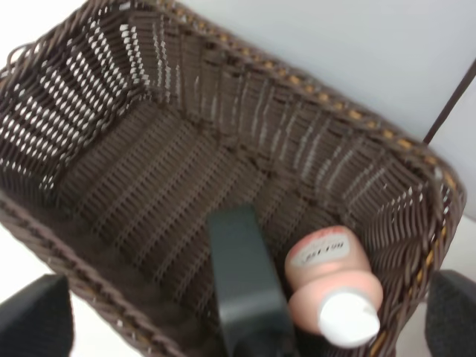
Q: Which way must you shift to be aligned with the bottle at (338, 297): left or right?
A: Right, as far as I can tell.
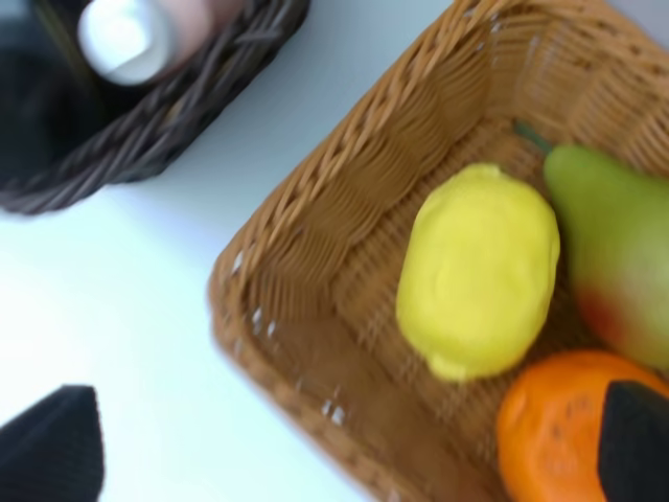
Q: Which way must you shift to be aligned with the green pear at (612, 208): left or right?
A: Right, as far as I can tell.
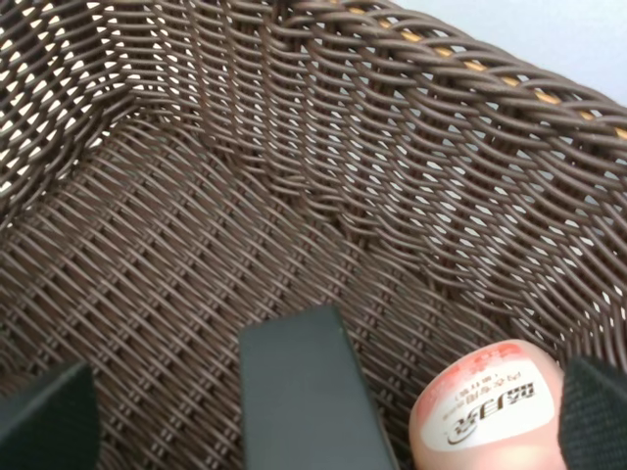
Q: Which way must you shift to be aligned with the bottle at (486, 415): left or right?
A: Right, as far as I can tell.
